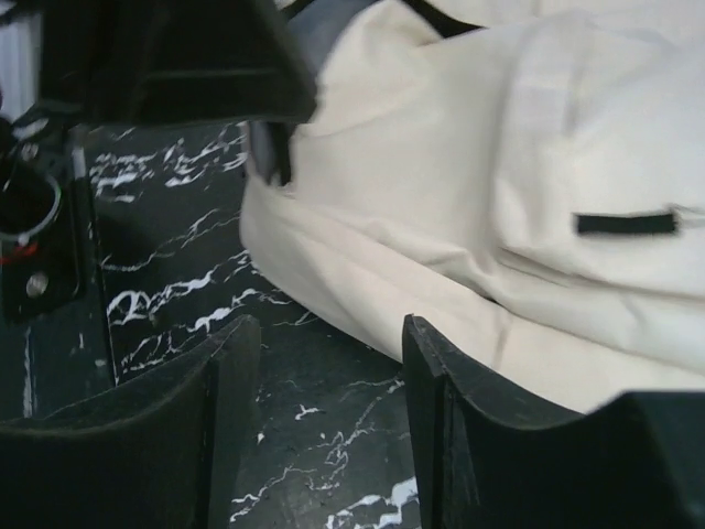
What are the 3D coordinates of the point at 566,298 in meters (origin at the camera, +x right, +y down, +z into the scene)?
(0.107, 0.017, 0.238)

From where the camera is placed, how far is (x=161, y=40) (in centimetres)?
14.7

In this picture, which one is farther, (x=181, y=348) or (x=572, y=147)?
(x=181, y=348)

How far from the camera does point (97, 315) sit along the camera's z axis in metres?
0.382

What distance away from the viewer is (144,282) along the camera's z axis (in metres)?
0.386

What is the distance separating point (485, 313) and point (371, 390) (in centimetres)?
10.7

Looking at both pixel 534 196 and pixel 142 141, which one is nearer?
pixel 534 196

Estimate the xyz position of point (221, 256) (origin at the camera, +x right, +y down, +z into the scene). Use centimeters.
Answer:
(-10.4, -0.6, 38.3)

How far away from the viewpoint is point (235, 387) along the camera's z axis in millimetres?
116

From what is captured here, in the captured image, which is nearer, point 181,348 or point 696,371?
point 696,371

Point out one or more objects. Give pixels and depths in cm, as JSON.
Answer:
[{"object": "student bag", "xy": [546, 143], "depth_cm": 24.9}]

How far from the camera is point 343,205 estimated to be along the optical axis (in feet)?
0.985

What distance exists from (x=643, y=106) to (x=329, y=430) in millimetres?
269

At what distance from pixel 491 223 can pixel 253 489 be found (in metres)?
0.224

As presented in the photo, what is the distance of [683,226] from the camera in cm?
23.6

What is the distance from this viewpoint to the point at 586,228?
226mm

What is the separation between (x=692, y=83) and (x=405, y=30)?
0.683 ft

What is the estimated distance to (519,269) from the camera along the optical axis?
0.786ft
